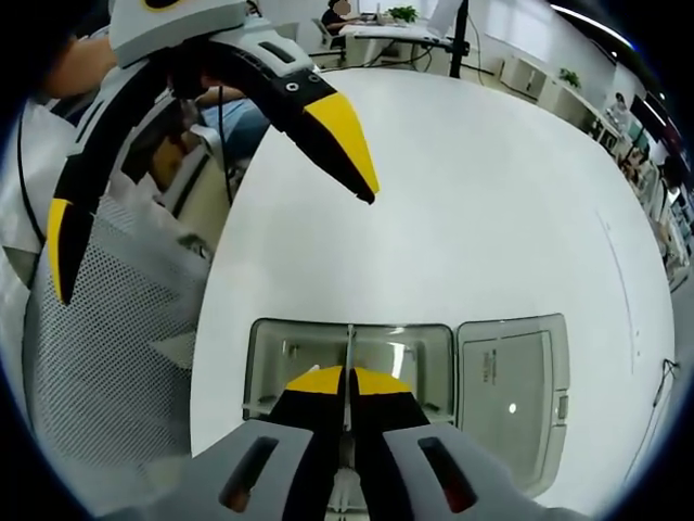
distance camera pixel (310, 92)
Answer:
7.4 cm
How far off is pixel (196, 359) from whoever took this picture?
Answer:
15.4 cm
So how far away from us is pixel (187, 388) in this picture?
Answer:
15.5 cm
Estimate how far from the lens pixel (394, 282) is.
Answer:
17.8 cm
Where along the depth axis is pixel (510, 149), counting from the camera?
Answer:
26.2 cm
What distance is pixel (215, 354) from the camera at?
Answer:
15.7 cm
